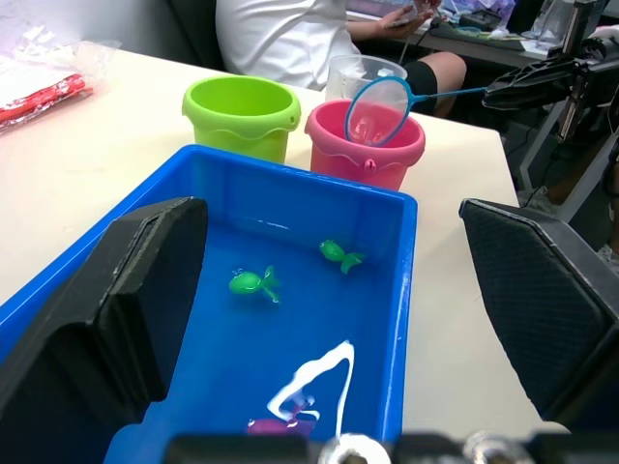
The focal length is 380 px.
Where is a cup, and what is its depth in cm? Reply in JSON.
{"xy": [233, 106], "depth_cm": 41.4}
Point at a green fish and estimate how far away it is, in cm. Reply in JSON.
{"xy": [332, 250], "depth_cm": 31.3}
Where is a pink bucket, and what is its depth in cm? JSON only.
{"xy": [379, 166], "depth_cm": 32.4}
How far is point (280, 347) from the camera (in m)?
0.26
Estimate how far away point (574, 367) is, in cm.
6.0
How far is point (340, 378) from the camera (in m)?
0.24
